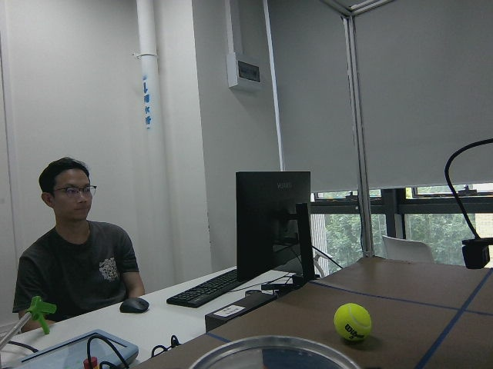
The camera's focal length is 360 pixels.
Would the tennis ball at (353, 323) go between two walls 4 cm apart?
nope

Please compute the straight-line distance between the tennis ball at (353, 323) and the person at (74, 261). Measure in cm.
120.3

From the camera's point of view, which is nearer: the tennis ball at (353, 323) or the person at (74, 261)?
tennis ball

